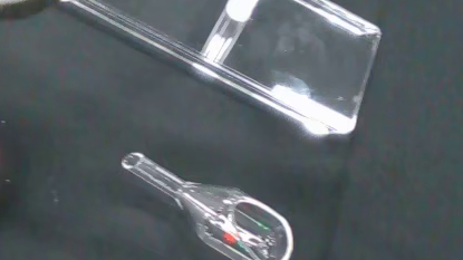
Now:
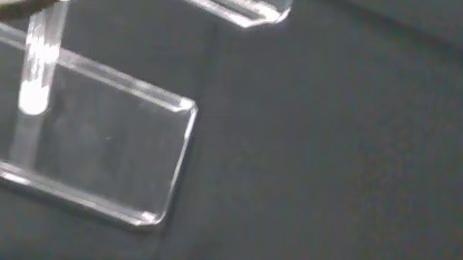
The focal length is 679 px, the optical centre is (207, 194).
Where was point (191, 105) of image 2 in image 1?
[374, 30]
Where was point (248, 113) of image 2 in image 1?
[426, 43]
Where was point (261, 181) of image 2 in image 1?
[438, 107]
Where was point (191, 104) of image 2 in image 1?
[374, 29]
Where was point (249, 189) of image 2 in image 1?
[427, 113]
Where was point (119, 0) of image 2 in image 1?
out of view
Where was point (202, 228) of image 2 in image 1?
[385, 143]
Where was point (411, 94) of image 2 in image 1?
out of view
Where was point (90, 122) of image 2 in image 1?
[286, 35]
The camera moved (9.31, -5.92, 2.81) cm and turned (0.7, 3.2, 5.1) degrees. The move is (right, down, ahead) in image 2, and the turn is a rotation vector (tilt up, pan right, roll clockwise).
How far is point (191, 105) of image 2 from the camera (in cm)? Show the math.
In image 1: (374, 30)
Lens distortion: small
Corrected for the turn = (374, 30) rotated by (-0.7, -3.2, -5.1) degrees = (319, 28)
Shift in x = 319 − 191 = 128 px
Pixels from centre = 319 − 207 = 112 px
Depth = (focal length × move right − pixels from centre × move ahead) ÷ shift = (679 × 9.31 − 112 × 2.81) ÷ 128 = (6321.49 − 314.72) ÷ 128 = 6006.77 ÷ 128 = 46.9 cm
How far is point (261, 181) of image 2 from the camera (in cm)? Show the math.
In image 1: (438, 107)
Lens distortion: small
Corrected for the turn = (438, 107) rotated by (-0.7, -3.2, -5.1) degrees = (388, 99)
Shift in x = 388 − 261 = 127 px
Pixels from centre = 388 − 207 = 181 px
Depth = (focal length × move right − pixels from centre × move ahead) ÷ shift = (679 × 9.31 − 181 × 2.81) ÷ 127 = (6321.49 − 508.61) ÷ 127 = 5812.88 ÷ 127 = 45.8 cm
